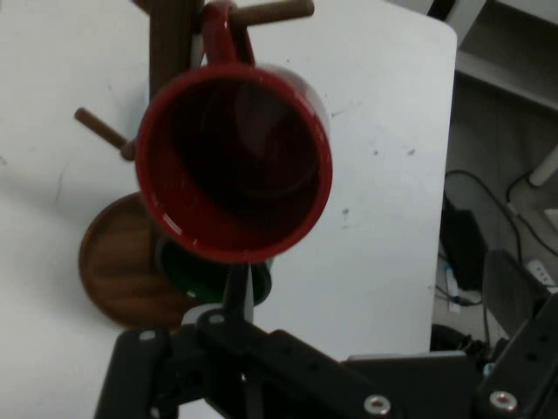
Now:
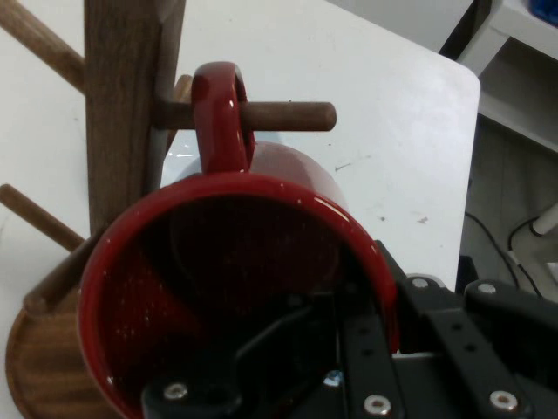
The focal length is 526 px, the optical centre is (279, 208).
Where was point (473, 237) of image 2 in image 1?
[473, 193]
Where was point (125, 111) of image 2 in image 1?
[176, 19]
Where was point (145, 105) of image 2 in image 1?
[188, 14]
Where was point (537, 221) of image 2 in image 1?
[533, 173]
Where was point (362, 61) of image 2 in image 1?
[349, 24]
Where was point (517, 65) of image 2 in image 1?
[501, 28]
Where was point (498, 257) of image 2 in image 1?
[497, 209]
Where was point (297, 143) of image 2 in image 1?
hidden
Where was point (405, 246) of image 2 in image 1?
[397, 174]
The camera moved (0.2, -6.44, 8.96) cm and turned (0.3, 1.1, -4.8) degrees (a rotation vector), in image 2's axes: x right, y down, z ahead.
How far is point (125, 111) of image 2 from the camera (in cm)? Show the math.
Match in image 1: (176, 19)
Lens distortion: small
With the camera's turn undone = (176, 19) rotated by (-0.3, -1.1, 4.8) degrees = (182, 13)
Parallax in y = 13 − 111 = -98 px
Pixels from centre = 13 − 208 = -195 px
Depth = (focal length × move down − pixels from centre × move ahead) / parallax = (526 × (-6.44) − (-195) × 8.96) / (-98) = (-3387.44 − (-1747.2)) / (-98) = -1640.24 / (-98) = 16.7 cm
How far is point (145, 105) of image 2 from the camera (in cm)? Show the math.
Match in image 1: (188, 14)
Lens distortion: small
With the camera's turn undone = (188, 14) rotated by (-0.3, -1.1, 4.8) degrees = (194, 9)
Parallax in y = 9 − 105 = -96 px
Pixels from centre = 9 − 208 = -199 px
Depth = (focal length × move down − pixels from centre × move ahead) / parallax = (526 × (-6.44) − (-199) × 8.96) / (-96) = (-3387.44 − (-1783.04)) / (-96) = -1604.4 / (-96) = 16.7 cm
